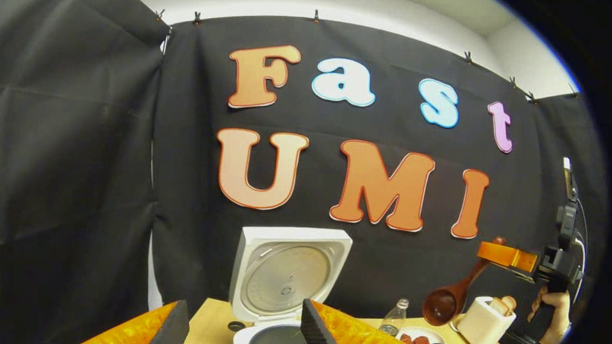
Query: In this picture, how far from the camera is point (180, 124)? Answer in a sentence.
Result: I'd say 34.4 inches.
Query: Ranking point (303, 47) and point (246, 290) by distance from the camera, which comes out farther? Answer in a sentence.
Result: Point (303, 47) is deeper.
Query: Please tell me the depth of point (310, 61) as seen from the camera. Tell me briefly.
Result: Maybe 34.8 inches.
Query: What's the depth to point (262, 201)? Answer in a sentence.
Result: It's 33.0 inches away.
